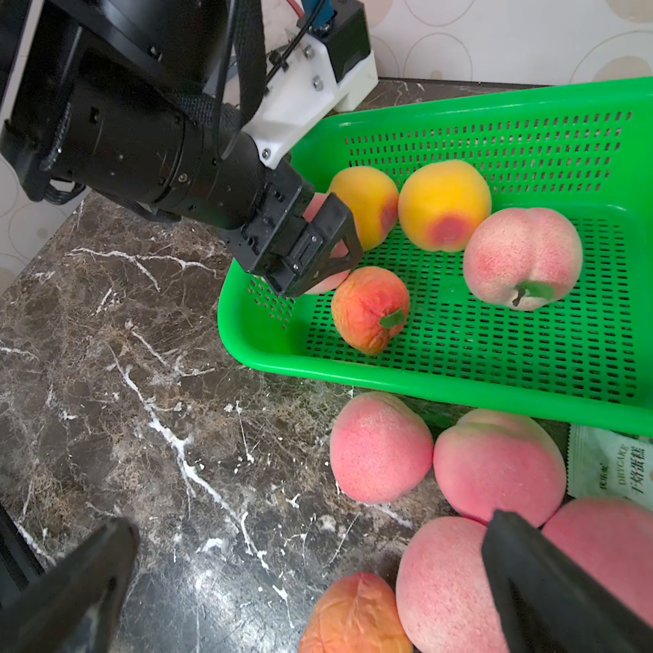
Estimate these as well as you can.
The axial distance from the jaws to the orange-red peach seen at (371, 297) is 8.6 inches.
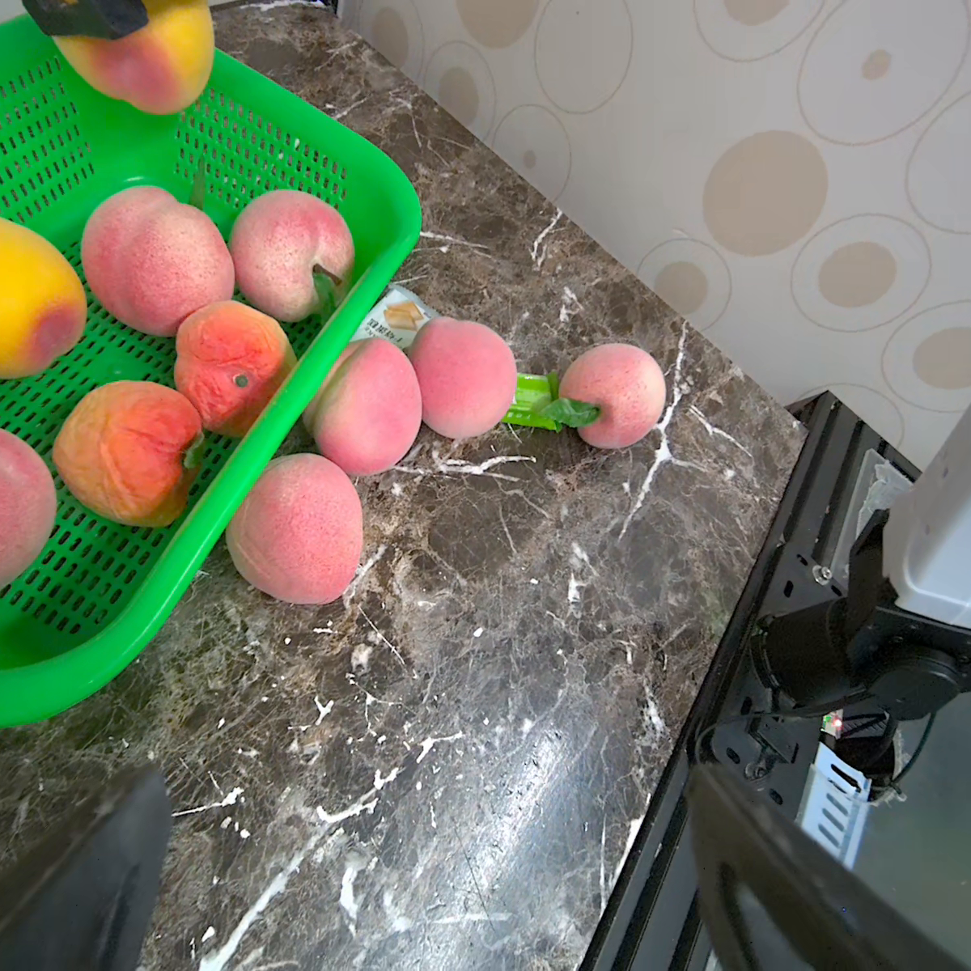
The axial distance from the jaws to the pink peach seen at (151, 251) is 10.5 inches.
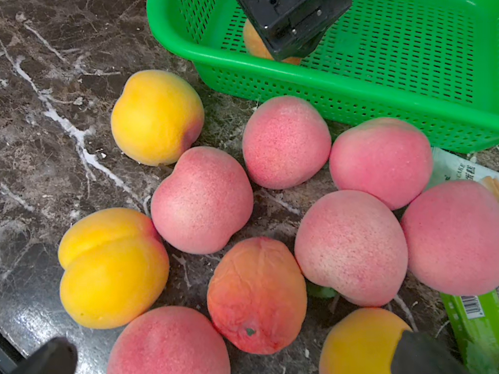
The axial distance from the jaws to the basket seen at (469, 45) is 13.3 inches.
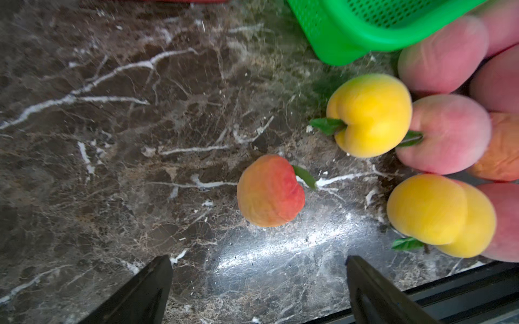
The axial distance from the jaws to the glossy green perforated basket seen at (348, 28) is 4.4 inches.
